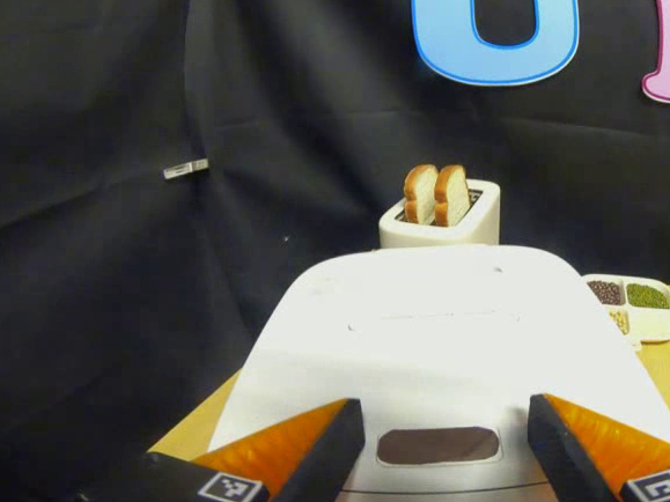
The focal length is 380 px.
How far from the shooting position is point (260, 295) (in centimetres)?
93.1

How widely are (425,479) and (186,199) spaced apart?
0.811 m

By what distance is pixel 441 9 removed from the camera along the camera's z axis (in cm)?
46.2

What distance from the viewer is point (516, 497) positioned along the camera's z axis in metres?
0.110

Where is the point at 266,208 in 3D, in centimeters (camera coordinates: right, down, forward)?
(-15.9, -10.6, 83.2)

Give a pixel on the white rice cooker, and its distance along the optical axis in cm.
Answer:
(437,332), 22.7 cm

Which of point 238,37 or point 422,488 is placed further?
point 238,37

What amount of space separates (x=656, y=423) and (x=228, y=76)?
88.4 centimetres

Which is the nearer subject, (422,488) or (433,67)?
(422,488)

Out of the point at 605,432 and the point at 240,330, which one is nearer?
the point at 605,432

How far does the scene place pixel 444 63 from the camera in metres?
0.507

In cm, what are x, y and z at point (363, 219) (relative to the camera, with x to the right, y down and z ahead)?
(5.7, -7.2, 73.8)

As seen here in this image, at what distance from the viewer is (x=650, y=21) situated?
0.294m

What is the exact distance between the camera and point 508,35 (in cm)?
43.4

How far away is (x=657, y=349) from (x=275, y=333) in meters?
0.450

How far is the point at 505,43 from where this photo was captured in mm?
445

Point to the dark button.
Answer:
(437, 445)

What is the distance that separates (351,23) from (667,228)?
2.285 feet

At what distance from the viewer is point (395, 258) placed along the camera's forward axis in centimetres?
32.1
